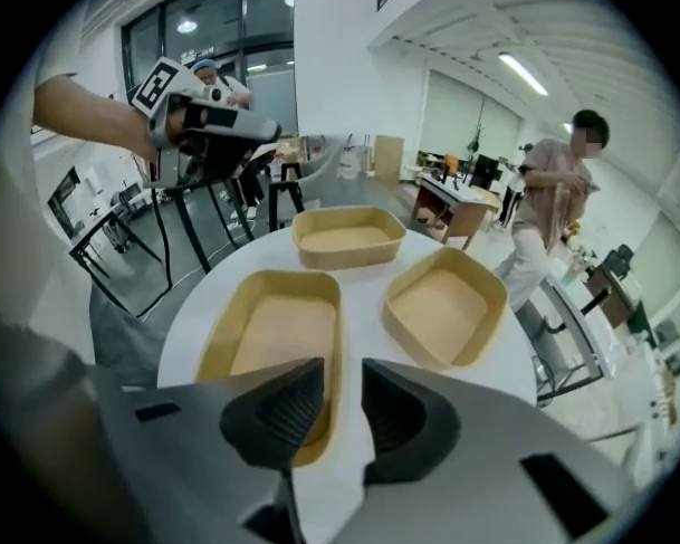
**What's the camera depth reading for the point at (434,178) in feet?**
4.3 ft

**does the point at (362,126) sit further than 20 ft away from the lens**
No

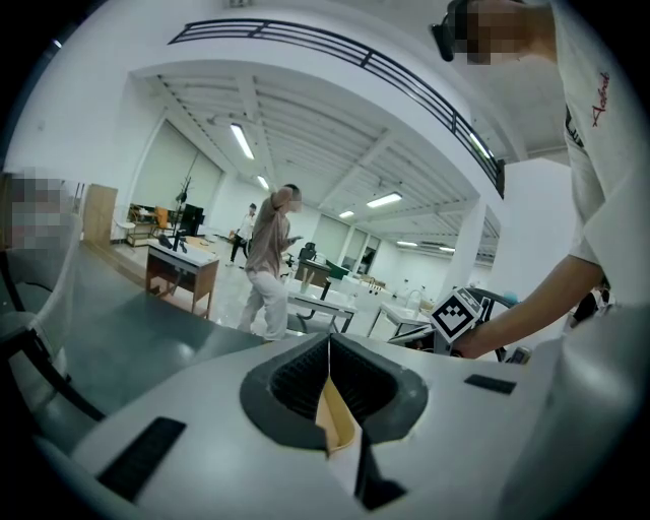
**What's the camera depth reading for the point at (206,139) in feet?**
9.2 ft

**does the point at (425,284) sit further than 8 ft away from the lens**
Yes

